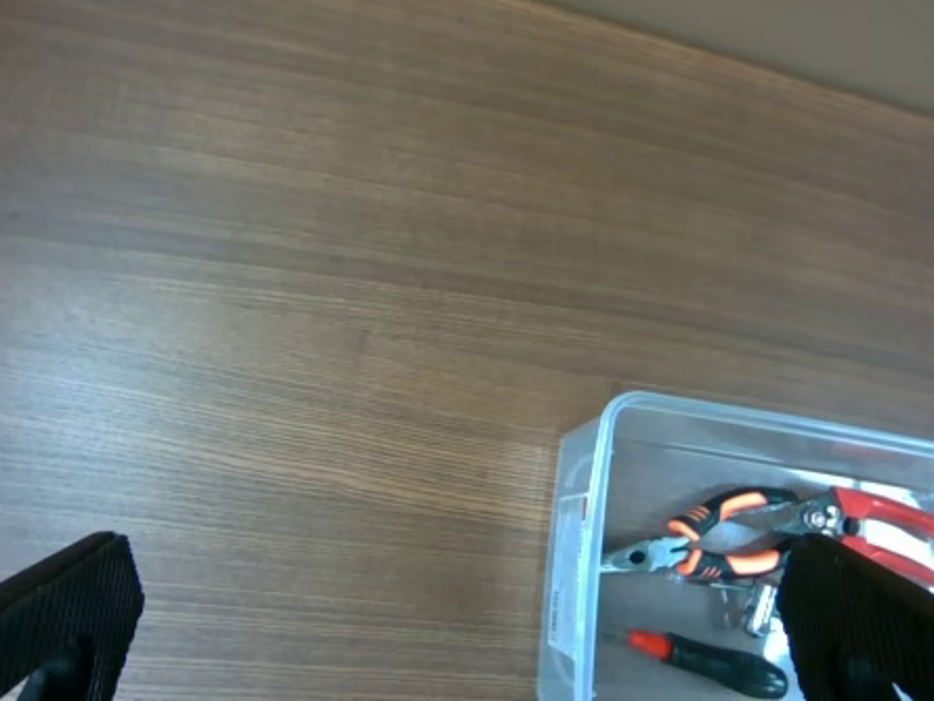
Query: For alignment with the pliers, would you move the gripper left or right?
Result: right
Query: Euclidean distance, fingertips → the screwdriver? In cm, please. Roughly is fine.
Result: 39 cm
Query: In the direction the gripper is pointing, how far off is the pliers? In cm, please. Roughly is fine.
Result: 27 cm
